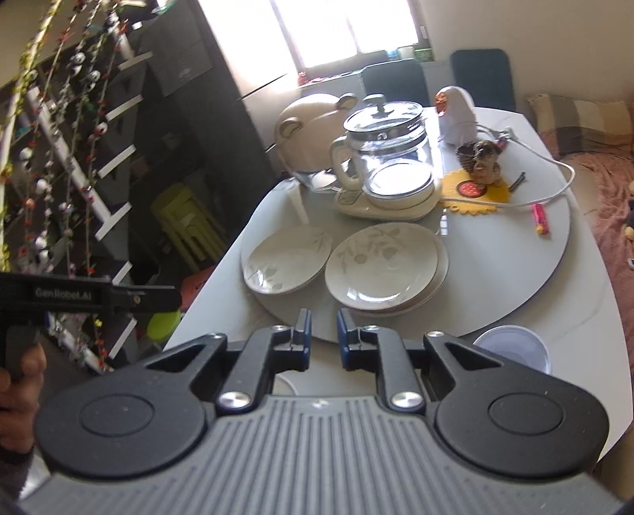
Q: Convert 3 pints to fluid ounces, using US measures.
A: 48 US fluid ounces
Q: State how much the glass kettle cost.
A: I can't tell the kettle's price from a photo.
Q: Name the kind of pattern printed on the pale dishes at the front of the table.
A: A leafy, floral pattern
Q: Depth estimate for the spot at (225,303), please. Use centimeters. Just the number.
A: 60.6
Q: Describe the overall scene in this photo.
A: A dark gripper with ribbed housing points toward a white table holding patterned dishes, a glass kettle on a base and a few small items. Behind the table are dark chairs, a bright window and a cushioned seat with a pink cover. On the left, a hand holds a black device near a staircase hung with beaded strands.
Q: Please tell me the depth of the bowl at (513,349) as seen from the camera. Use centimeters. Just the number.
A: 30.7
